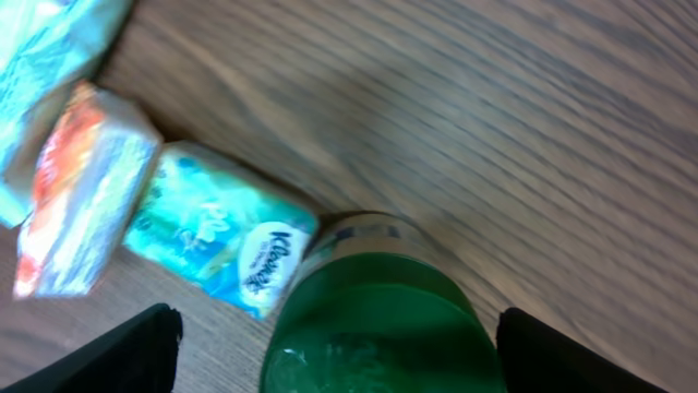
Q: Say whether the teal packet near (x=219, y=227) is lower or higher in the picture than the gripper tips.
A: higher
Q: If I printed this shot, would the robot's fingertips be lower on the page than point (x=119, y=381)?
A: no
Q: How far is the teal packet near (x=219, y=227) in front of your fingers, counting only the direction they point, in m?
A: ~0.056 meters
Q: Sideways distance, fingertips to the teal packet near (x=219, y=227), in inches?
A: 2.1 inches left
